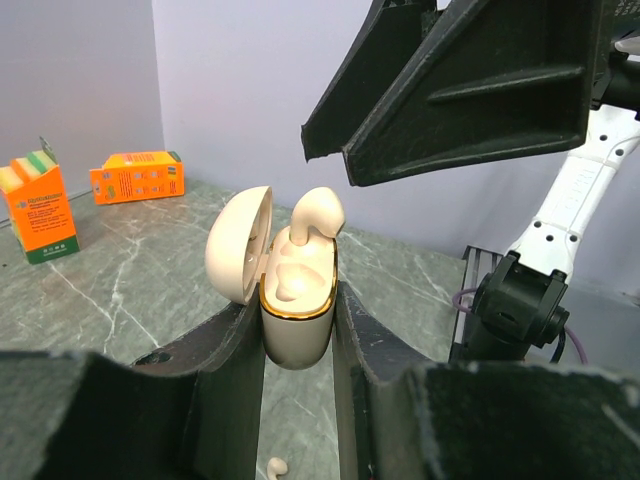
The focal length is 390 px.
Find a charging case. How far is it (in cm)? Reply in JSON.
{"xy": [296, 275], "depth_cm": 12.1}
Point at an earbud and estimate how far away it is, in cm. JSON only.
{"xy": [318, 209], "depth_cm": 13.0}
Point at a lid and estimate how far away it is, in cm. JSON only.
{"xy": [238, 235], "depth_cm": 10.9}
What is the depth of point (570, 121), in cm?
13.1
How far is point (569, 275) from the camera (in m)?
0.389
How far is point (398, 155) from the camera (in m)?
0.132
